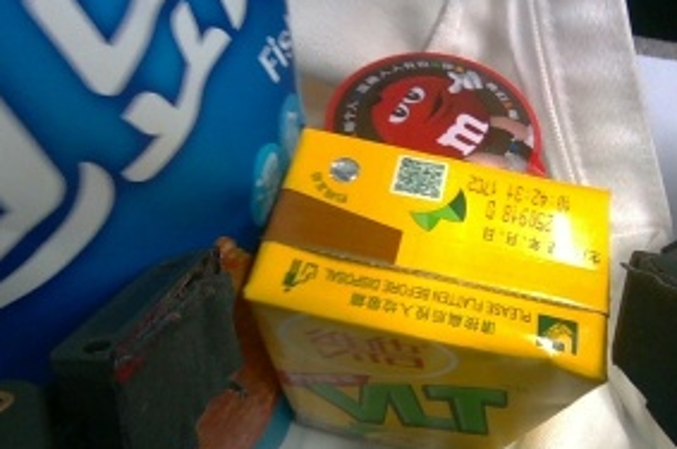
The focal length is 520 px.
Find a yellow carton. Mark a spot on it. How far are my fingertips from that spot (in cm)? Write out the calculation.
Where the fingertips would meet: at (419, 272), depth ≈ 11.2 cm
Yellow carton: at (427, 290), depth ≈ 9.0 cm
Ahead = object depth − fingertip depth = 9.0 − 11.2 = -2.2 cm
Right of the fingertips ≈ -0.1 cm
Down from the fingertips ≈ 0.3 cm
Distance = √(ahead² + right² + down²) = √((-2.2)² + (-0.1)² + 0.3²) = 2.2 cm
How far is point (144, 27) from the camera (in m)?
0.072
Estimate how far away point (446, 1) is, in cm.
17.9
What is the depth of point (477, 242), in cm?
9.4
